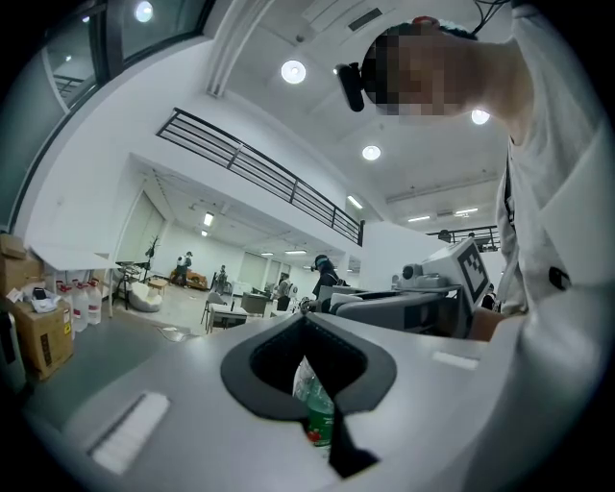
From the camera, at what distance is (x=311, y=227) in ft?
11.42

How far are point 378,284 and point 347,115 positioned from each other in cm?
515.9

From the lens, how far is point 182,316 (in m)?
2.60

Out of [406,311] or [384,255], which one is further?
[384,255]

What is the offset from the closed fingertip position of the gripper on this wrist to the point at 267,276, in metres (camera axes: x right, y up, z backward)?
(-1.530, -1.500, -5.984)

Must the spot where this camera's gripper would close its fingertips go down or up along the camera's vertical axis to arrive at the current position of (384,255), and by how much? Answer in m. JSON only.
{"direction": "down", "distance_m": 0.396}

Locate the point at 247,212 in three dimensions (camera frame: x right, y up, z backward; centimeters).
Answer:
(-131.0, 66.6, -327.9)

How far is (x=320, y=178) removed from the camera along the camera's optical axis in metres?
4.24

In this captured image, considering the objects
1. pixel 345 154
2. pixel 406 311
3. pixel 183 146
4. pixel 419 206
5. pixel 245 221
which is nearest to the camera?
pixel 406 311

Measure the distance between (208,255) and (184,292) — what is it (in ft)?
6.22

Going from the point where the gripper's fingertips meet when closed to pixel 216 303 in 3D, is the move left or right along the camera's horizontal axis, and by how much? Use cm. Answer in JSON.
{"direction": "left", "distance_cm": 209.4}

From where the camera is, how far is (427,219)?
20.872 feet

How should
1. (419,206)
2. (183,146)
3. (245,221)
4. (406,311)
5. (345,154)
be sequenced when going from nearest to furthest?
(406,311), (183,146), (245,221), (345,154), (419,206)

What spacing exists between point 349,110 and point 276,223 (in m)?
3.92

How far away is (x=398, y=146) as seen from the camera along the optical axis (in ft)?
12.38

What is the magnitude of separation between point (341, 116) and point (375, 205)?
3900 millimetres

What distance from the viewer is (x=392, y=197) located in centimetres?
601.4

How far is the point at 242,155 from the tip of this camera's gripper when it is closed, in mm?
3416

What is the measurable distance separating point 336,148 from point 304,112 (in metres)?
1.71

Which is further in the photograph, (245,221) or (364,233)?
(364,233)

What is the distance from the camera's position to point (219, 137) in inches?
92.04

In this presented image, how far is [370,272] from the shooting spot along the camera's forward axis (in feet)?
14.06

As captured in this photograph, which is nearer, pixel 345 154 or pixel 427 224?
pixel 345 154

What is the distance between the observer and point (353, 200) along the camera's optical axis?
601.0cm

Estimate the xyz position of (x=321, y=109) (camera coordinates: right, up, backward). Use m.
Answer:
(0.550, 3.822, -3.293)

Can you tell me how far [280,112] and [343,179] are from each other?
2967mm

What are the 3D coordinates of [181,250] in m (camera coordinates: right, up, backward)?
(-5.182, -0.412, -5.092)
